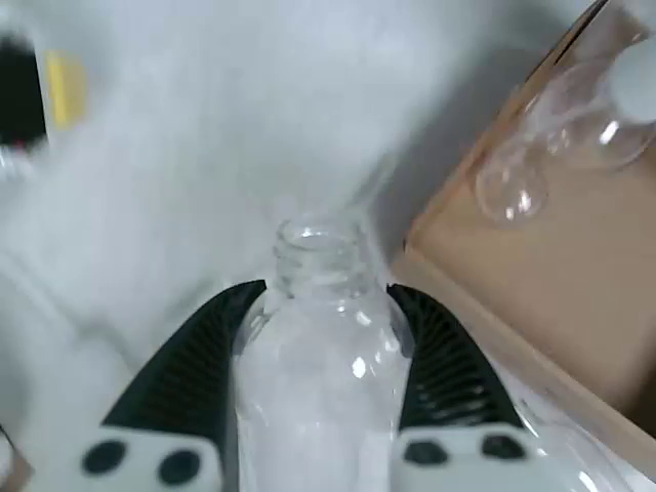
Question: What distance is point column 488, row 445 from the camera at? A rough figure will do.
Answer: It's about 79 millimeters away.

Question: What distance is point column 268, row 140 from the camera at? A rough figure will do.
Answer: It's about 265 millimeters away.

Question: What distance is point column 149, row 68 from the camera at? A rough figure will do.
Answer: It's about 275 millimeters away.

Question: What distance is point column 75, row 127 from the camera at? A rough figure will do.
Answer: It's about 269 millimeters away.

